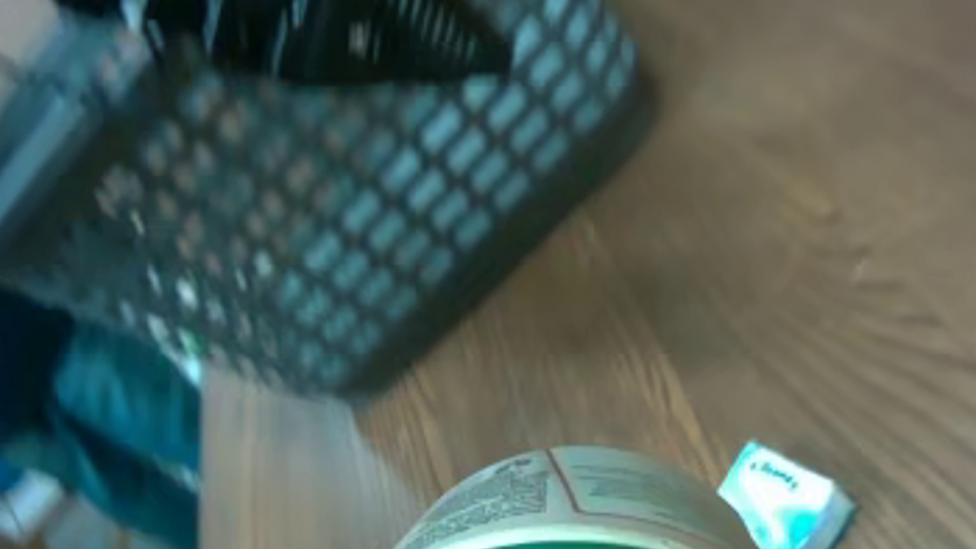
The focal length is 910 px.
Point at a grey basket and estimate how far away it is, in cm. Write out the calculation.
Position in the image: (274, 224)
Edges: (1, 281), (638, 66)
Size in pixels = sqrt((638 - 1)**2 + (281 - 66)**2) = 672 px
True size ~ 39.6 cm
Distance = focal length * true size / size in pixels = 910 * 39.6 / 672 = 53.6 cm
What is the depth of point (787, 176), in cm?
52.1
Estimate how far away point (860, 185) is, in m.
0.48
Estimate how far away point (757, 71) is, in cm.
58.5
